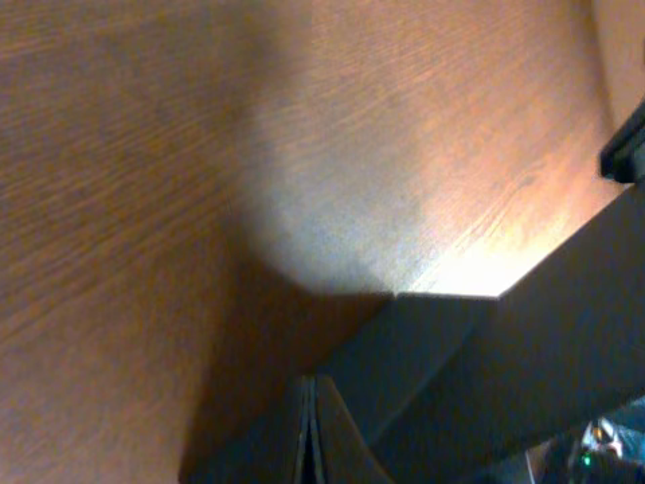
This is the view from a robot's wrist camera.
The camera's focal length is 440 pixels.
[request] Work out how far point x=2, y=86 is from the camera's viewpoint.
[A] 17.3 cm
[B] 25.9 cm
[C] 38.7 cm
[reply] A
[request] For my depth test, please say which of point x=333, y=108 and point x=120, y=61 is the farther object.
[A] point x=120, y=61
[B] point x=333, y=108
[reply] B
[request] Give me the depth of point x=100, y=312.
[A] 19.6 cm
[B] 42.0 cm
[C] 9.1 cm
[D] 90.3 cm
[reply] A
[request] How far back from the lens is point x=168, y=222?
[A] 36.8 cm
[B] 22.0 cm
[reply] B
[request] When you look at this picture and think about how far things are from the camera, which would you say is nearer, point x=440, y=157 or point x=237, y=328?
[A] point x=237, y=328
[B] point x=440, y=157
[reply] A
